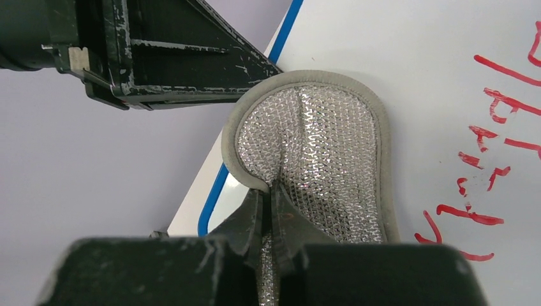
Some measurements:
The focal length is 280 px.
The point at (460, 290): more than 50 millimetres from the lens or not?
No
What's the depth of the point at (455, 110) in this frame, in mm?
~163 millimetres
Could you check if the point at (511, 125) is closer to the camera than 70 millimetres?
No
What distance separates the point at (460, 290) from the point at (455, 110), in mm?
~165 millimetres
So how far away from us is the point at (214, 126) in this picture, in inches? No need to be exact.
~21 inches
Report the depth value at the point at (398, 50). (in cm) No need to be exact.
~17 centimetres
